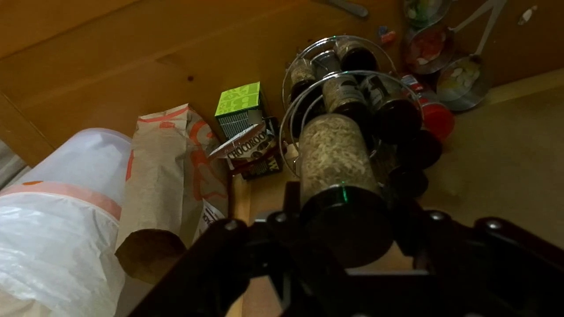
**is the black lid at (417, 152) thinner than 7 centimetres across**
Yes

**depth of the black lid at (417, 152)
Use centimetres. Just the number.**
33.5

